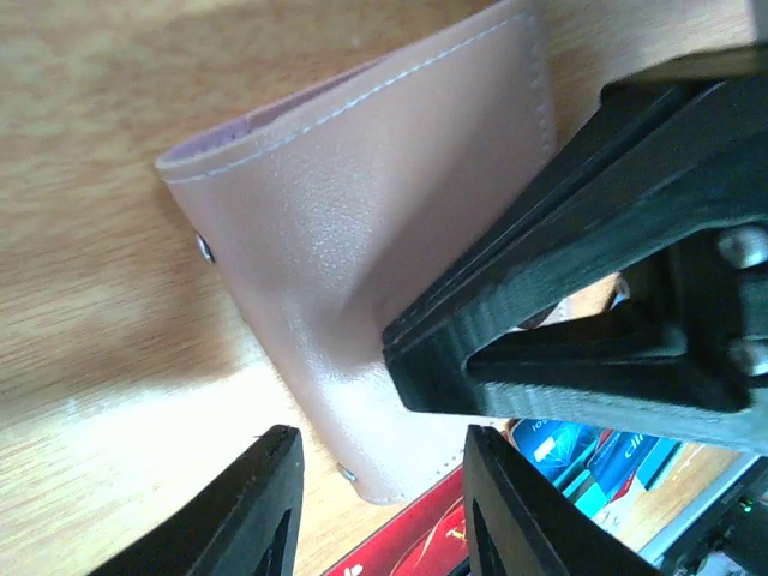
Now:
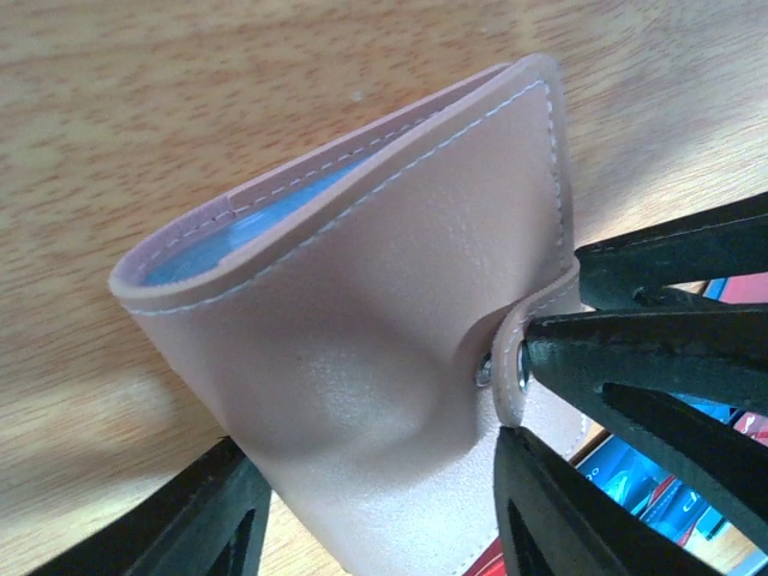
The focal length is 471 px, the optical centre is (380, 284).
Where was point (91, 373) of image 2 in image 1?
[120, 279]
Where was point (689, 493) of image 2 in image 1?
[632, 438]
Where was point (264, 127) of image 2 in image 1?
[279, 62]
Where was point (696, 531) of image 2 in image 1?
[636, 479]
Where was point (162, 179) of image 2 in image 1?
[192, 100]
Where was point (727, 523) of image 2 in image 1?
[662, 474]
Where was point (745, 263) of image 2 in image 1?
moved
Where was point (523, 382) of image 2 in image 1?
moved
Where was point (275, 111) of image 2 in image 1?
[288, 48]
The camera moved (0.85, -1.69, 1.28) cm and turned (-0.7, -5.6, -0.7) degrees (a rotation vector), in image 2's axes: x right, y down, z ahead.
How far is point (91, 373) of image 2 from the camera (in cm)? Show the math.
Same point in image 1: (120, 279)
Lens distortion: small
With the camera's turn undone = (120, 279) rotated by (0.7, 5.6, 0.7) degrees = (177, 271)
Parallax in y = 271 - 373 = -102 px
Pixels from centre = 271 - 284 = -13 px
Depth = (focal length * move down - pixels from centre * move ahead) / parallax = (471 * (-1.69) - (-13) * 1.28) / (-102) = (-795.99 - (-16.64)) / (-102) = -779.35 / (-102) = 7.6 cm
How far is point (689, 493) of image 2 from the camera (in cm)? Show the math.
Same point in image 1: (632, 438)
Lens distortion: small
With the camera's turn undone = (632, 438) rotated by (0.7, 5.6, 0.7) degrees = (691, 444)
Parallax in y = 444 - 493 = -49 px
Pixels from centre = 444 - 284 = 160 px
Depth = (focal length * move down - pixels from centre * move ahead) / parallax = (471 * (-1.69) - 160 * 1.28) / (-49) = (-795.99 - 204.8) / (-49) = -1000.79 / (-49) = 20.4 cm
